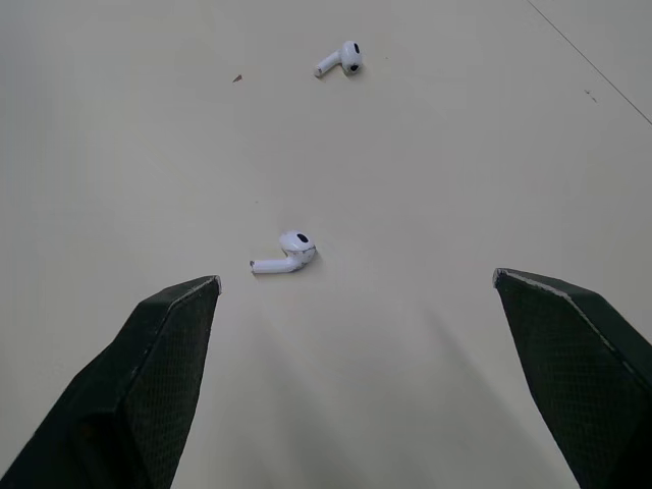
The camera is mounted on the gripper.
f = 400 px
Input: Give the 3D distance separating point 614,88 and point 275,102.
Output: roughly 21.0 cm
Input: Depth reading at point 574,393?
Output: roughly 7.1 cm
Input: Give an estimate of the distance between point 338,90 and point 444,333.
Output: roughly 14.2 cm
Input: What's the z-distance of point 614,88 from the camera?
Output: roughly 24.5 cm
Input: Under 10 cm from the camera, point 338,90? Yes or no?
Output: no
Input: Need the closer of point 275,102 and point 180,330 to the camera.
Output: point 180,330
